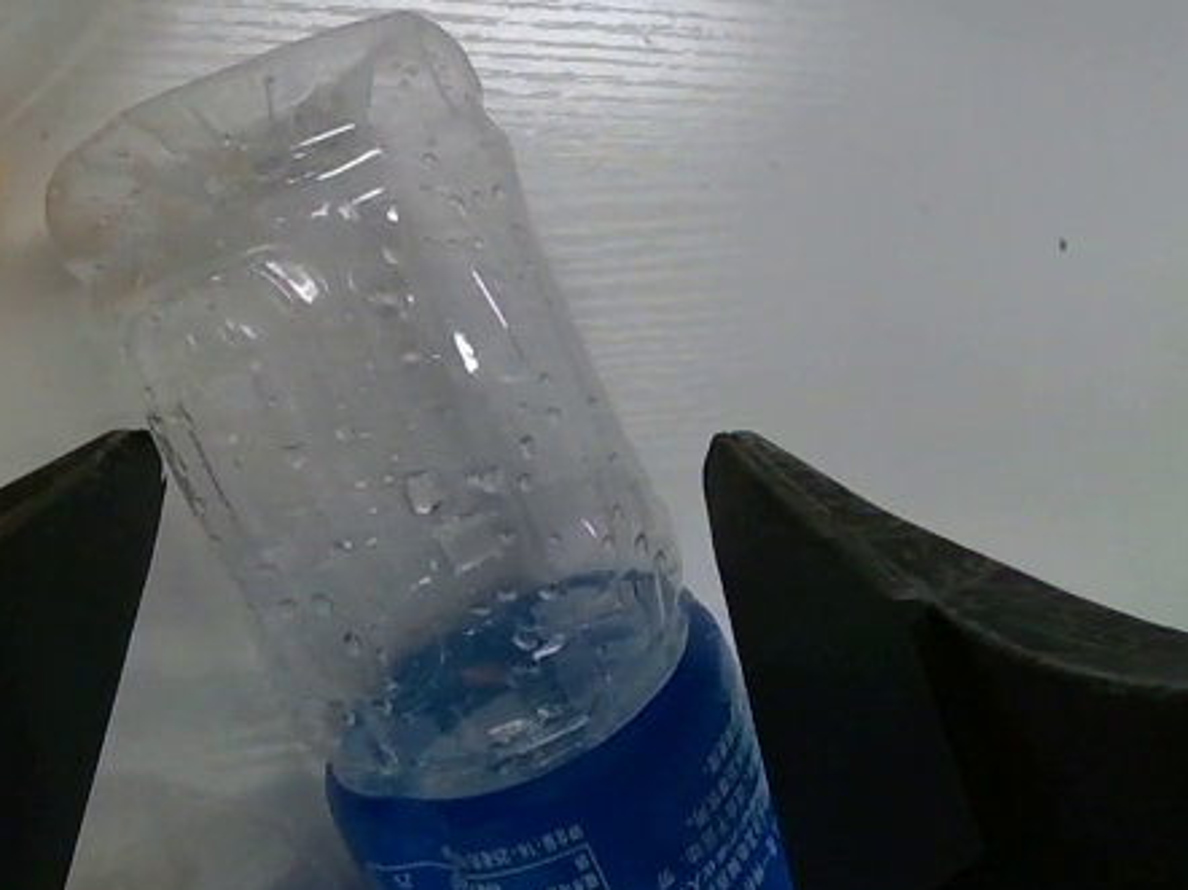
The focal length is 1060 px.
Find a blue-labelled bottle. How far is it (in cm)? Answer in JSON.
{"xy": [388, 428], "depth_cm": 17.1}
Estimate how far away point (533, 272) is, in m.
0.189
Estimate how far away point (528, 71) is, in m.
0.191
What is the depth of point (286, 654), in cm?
17.2
